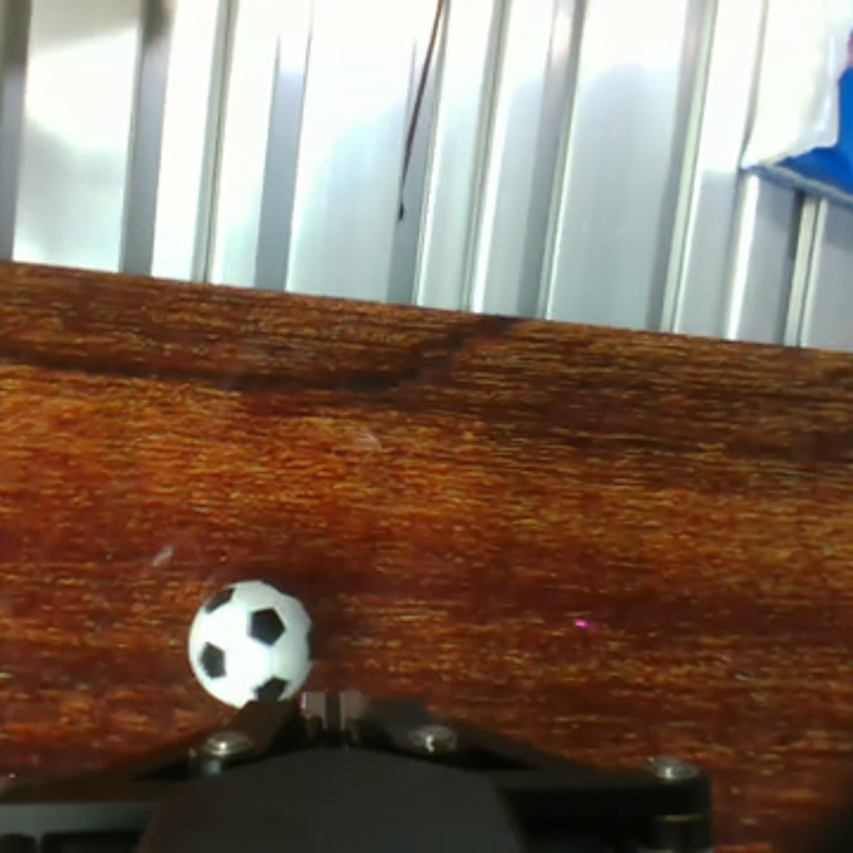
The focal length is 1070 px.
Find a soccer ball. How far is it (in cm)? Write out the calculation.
Position in the image: (252, 626)
Edge pixels: (190, 643), (309, 643)
Apparent size = 309 − 190 = 119 px
Physical size ≈ 3.3 cm
Depth = focal length × physical size ÷ apparent size = 1070 × 3.3 ÷ 119 = 29.7 cm
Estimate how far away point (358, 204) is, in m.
0.320
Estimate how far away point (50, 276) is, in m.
0.311
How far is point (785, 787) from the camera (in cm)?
34.3
